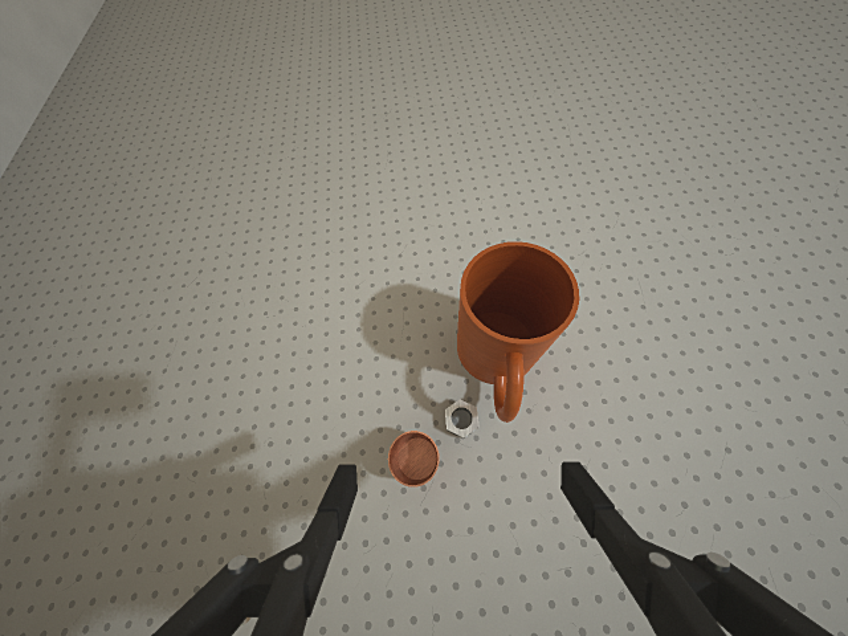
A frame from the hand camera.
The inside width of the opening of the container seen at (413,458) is 3.4 cm.
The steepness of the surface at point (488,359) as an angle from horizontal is 90 deg.
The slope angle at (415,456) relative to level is 0 deg.
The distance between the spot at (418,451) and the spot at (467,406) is 5.3 cm.
